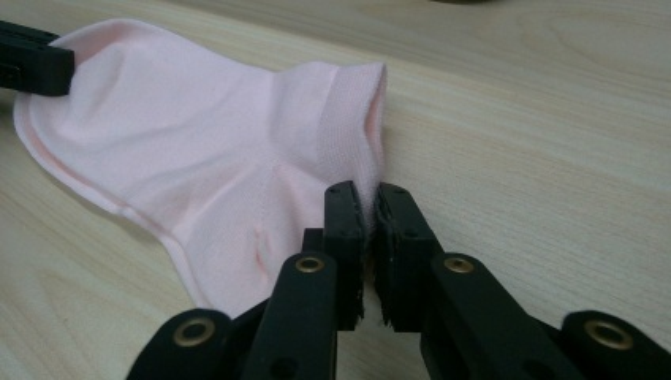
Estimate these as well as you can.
**Where along the depth axis is the sock at (220, 173), counting from the camera? (Unit: cm)**
11.8

**Where along the depth axis is pixel (660, 151), counting from the camera? (Unit: cm)**
11.6

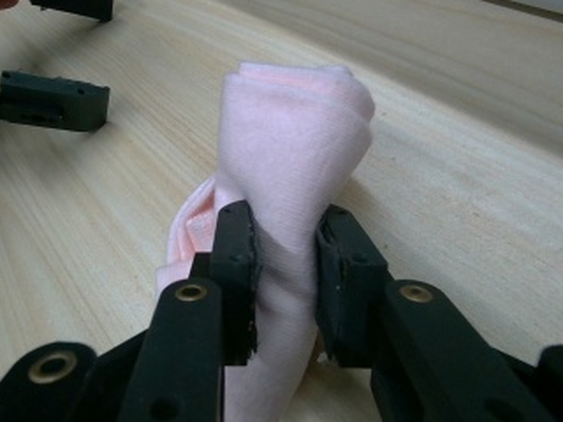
**Where along the depth axis is the rolled pink cloth at (291, 150), counting from the camera? (Unit: cm)**
8.7

**Where along the depth axis is pixel (285, 340), counting from the camera? (Unit: cm)**
8.6

